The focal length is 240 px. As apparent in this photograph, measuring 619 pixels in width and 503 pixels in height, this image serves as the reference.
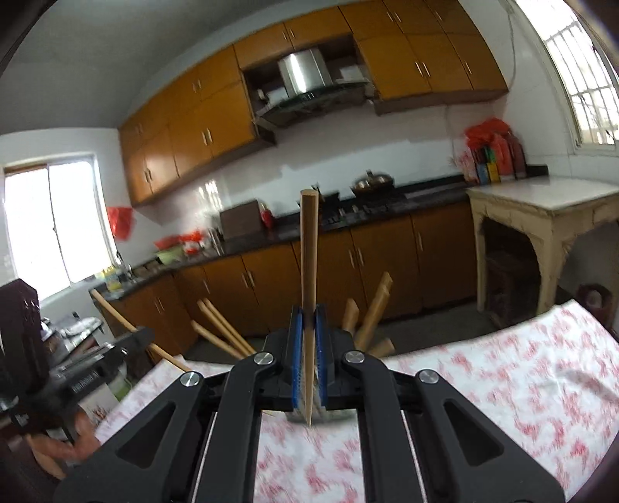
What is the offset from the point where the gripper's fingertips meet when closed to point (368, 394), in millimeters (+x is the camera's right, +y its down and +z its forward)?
(16, 6, -69)

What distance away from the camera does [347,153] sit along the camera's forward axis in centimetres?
180.5

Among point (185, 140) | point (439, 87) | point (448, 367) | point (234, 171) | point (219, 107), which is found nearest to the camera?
point (448, 367)

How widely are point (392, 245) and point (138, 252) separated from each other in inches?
94.53

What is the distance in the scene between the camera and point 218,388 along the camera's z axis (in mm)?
68

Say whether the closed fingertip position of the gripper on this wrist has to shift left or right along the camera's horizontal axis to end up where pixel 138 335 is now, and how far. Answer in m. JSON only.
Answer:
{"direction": "left", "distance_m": 0.158}

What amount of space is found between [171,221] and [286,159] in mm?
1526

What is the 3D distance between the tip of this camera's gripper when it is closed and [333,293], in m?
1.46

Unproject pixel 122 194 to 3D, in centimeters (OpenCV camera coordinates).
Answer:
(-196.5, -59.7, 189.0)

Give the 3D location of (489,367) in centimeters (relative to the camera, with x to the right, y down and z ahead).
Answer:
(33.6, 21.7, 31.1)

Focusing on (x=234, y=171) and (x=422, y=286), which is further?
(x=234, y=171)

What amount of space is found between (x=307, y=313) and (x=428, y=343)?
55.32 inches

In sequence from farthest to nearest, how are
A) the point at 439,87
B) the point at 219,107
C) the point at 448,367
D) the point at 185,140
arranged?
the point at 185,140, the point at 219,107, the point at 439,87, the point at 448,367

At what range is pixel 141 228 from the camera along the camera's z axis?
2.14 metres

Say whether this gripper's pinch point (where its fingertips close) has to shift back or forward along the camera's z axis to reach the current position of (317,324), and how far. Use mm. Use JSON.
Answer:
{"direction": "back", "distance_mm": 28}

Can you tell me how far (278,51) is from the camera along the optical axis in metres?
1.32

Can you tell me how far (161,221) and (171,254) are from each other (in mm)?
619

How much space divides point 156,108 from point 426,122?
2.46 metres

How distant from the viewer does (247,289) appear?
168.5cm

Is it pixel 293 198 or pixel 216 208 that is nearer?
pixel 293 198

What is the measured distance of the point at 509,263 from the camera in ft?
2.90

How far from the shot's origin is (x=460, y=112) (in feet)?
4.83

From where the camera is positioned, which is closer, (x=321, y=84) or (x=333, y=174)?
(x=321, y=84)

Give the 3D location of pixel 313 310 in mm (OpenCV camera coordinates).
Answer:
(2, 28, 110)

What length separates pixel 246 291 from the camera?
1.69 meters

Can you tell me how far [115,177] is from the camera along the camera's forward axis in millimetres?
1793

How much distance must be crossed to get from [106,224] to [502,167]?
3.43 metres
